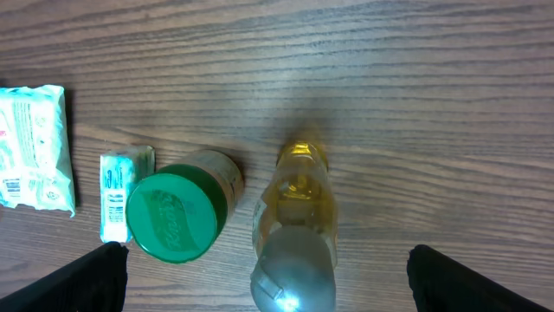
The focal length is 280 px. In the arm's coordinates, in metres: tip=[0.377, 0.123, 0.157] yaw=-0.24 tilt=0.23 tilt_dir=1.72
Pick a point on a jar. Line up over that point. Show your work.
Jar: pixel (173, 216)
Where the gripper would land: (276, 245)
Error right in the image ≈ -0.075 m
Error up in the image ≈ -0.026 m (measured in the arm's xy plane; from this camera angle, the point appears above the landing spot)
Image right, in the arm's axes = (cos(yaw), sin(yaw)) = (cos(-0.24), sin(-0.24)) = (0.971, -0.238)
Image up, in the arm's axes = (-sin(yaw), cos(yaw)) = (0.238, 0.971)
Move = error right * image right + error up * image up = -0.075 * (0.971, -0.238) + (-0.026) * (0.238, 0.971) = (-0.079, -0.007) m
New position = tip + move = (0.377, 0.123) + (-0.079, -0.007) = (0.298, 0.116) m
Distance to move = sqrt((-0.079)^2 + (-0.007)^2) = 0.079 m
Already lined up (within 0.02 m)? 0.079 >= 0.02, so no
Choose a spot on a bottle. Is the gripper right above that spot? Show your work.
Bottle: pixel (294, 191)
Where the gripper would land: (276, 245)
Error right in the image ≈ 0.006 m
Error up in the image ≈ 0.009 m
Image right, in the arm's axes = (cos(yaw), sin(yaw)) = (cos(-0.24), sin(-0.24)) = (0.971, -0.238)
Image up, in the arm's axes = (-sin(yaw), cos(yaw)) = (0.238, 0.971)
Move = error right * image right + error up * image up = 0.006 * (0.971, -0.238) + 0.009 * (0.238, 0.971) = (0.008, 0.007) m
New position = tip + move = (0.377, 0.123) + (0.008, 0.007) = (0.385, 0.130) m
Distance to move = sqrt(0.008^2 + 0.007^2) = 0.011 m
Lined up (within 0.02 m)? 0.011 < 0.02, so yes
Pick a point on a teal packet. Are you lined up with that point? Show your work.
Teal packet: pixel (31, 148)
Where the gripper would land: (276, 245)
Error right in the image ≈ -0.238 m
Error up in the image ≈ 0.005 m
Image right, in the arm's axes = (cos(yaw), sin(yaw)) = (cos(-0.24), sin(-0.24)) = (0.971, -0.238)
Image up, in the arm's axes = (-sin(yaw), cos(yaw)) = (0.238, 0.971)
Move = error right * image right + error up * image up = -0.238 * (0.971, -0.238) + 0.005 * (0.238, 0.971) = (-0.230, 0.061) m
New position = tip + move = (0.377, 0.123) + (-0.230, 0.061) = (0.147, 0.184) m
Distance to move = sqrt((-0.230)^2 + 0.061^2) = 0.238 m
Lined up (within 0.02 m)? 0.238 >= 0.02, so no
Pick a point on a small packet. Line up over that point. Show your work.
Small packet: pixel (113, 191)
Where the gripper would land: (276, 245)
Error right in the image ≈ -0.139 m
Error up in the image ≈ -0.022 m (measured in the arm's xy plane; from this camera angle, the point appears above the landing spot)
Image right, in the arm's axes = (cos(yaw), sin(yaw)) = (cos(-0.24), sin(-0.24)) = (0.971, -0.238)
Image up, in the arm's axes = (-sin(yaw), cos(yaw)) = (0.238, 0.971)
Move = error right * image right + error up * image up = -0.139 * (0.971, -0.238) + (-0.022) * (0.238, 0.971) = (-0.140, 0.012) m
New position = tip + move = (0.377, 0.123) + (-0.140, 0.012) = (0.237, 0.135) m
Distance to move = sqrt((-0.140)^2 + 0.012^2) = 0.141 m
Already lined up (within 0.02 m)? 0.141 >= 0.02, so no
